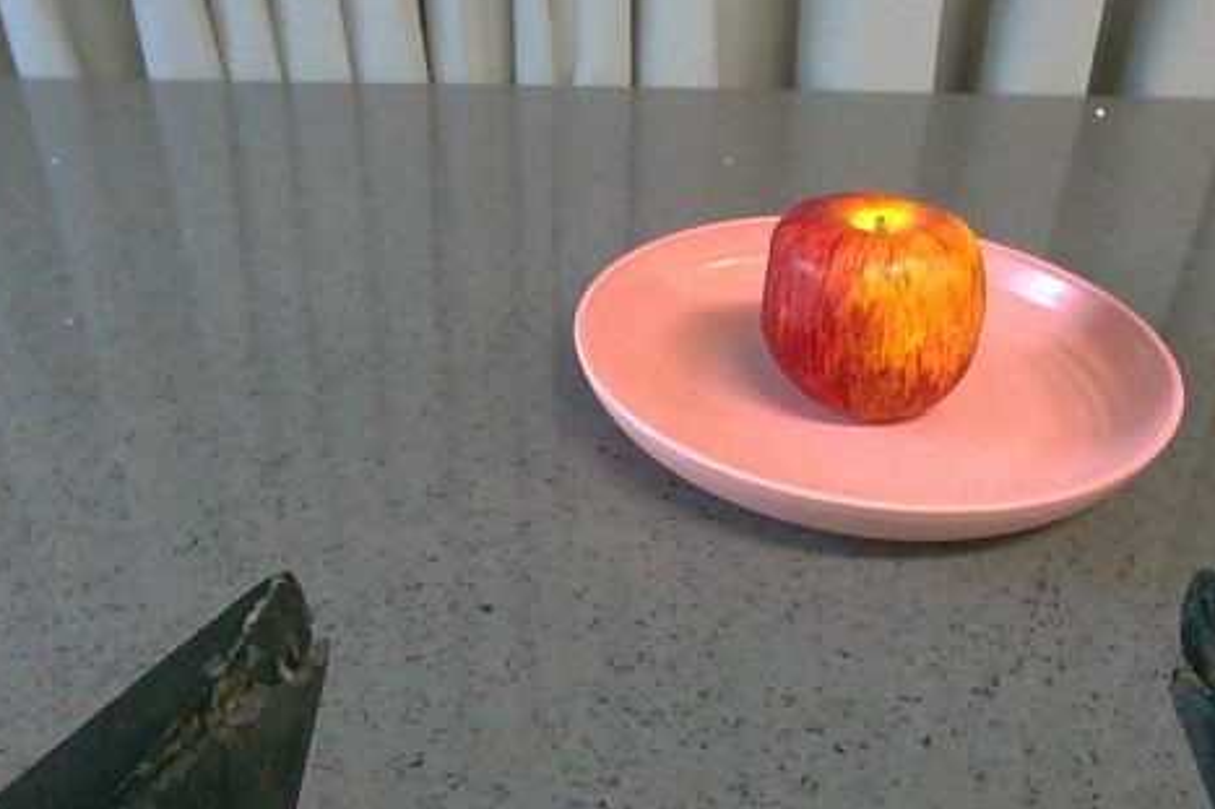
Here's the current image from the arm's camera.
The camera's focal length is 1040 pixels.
**Question:** Can I get the width of the apple? [inches] Just the number.
**Answer:** 2.6

**Question:** How far away does the plate sit from the point where this was shot? [inches] Just the number.
**Answer:** 13.0

**Question:** Give the depth of the apple relative to the camera. [inches] Just the number.
**Answer:** 11.5

